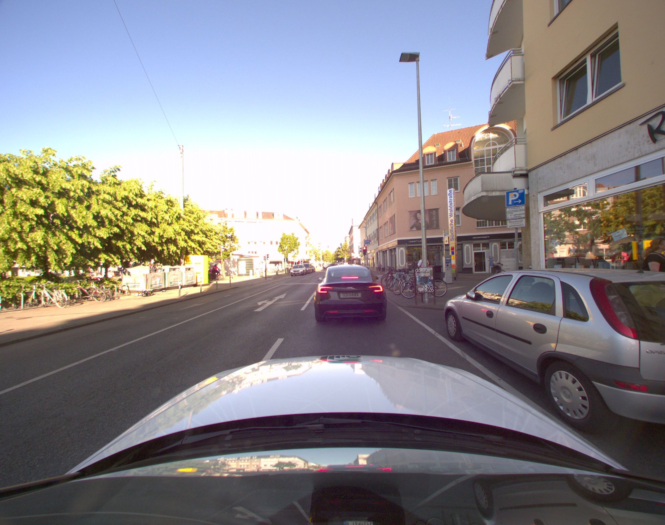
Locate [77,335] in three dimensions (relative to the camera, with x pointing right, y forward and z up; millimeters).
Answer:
(-6499, 6222, -1841)

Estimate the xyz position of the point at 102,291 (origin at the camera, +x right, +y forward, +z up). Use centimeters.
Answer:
(-1097, 1164, -142)

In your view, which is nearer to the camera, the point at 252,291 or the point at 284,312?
the point at 284,312

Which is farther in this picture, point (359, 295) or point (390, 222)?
point (390, 222)

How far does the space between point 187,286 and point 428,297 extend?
16476 mm

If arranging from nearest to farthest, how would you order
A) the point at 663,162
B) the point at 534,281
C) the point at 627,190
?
the point at 534,281 → the point at 663,162 → the point at 627,190

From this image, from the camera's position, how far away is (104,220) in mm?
12858

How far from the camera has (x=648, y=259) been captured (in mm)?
4731

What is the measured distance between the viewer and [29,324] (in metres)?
7.41

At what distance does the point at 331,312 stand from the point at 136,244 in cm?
1496

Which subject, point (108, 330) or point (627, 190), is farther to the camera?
point (108, 330)

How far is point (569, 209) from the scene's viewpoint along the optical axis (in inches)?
324

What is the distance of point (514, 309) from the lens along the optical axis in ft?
10.0

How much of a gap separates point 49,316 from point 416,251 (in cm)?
2621

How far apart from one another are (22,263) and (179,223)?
8.98m

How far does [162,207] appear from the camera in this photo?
16.3 m

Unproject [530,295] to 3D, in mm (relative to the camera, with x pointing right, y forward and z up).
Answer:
(2296, 2953, -409)

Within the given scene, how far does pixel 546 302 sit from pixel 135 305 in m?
13.7

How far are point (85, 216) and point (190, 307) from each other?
7.14 meters

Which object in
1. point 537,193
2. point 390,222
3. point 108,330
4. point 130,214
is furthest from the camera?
point 390,222

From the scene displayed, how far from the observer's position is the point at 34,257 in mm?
10094

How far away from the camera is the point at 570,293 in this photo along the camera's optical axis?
244 cm

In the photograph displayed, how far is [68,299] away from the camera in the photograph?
400 inches
